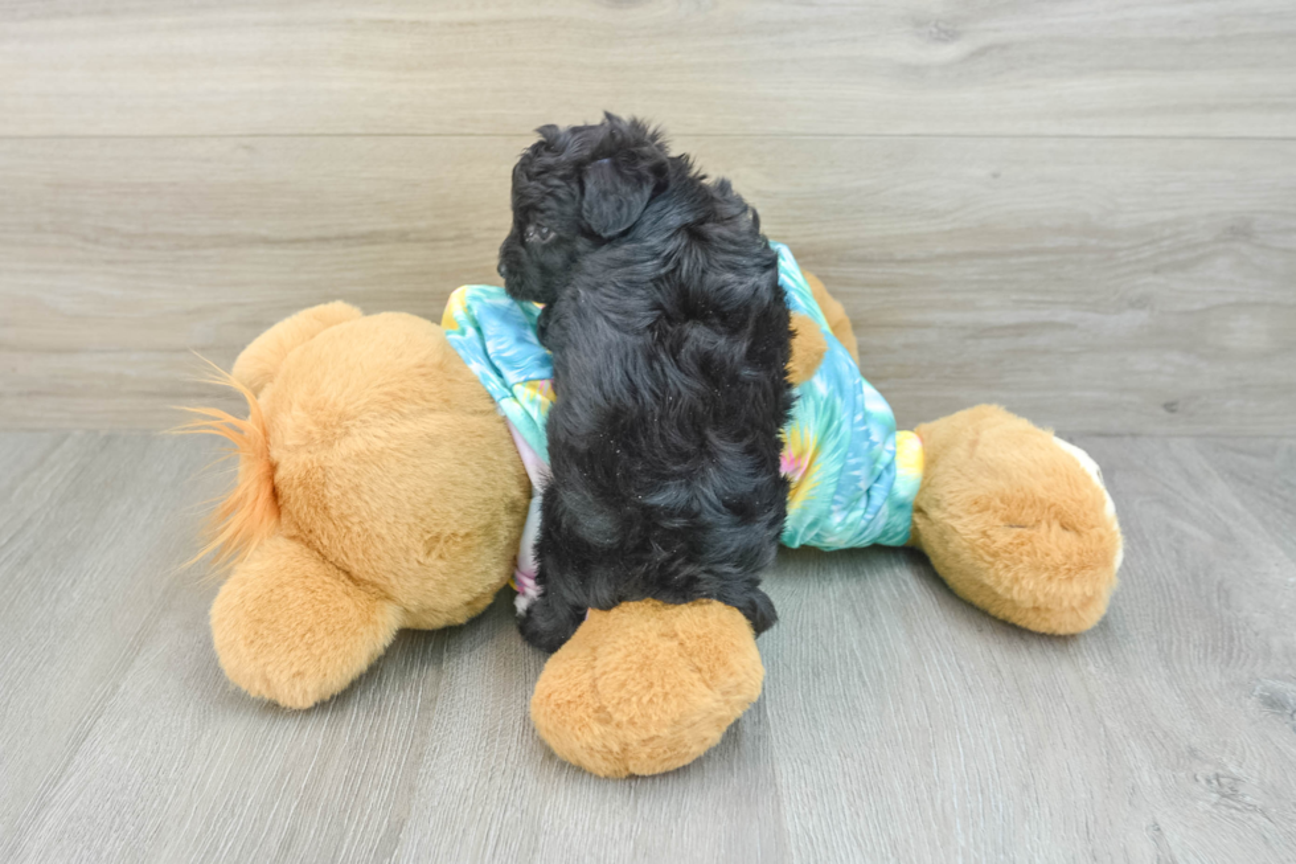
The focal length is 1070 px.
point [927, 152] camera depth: 65.8 cm.
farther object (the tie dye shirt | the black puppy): The tie dye shirt.
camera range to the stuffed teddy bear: 50.2 cm.
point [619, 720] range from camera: 45.8 cm.
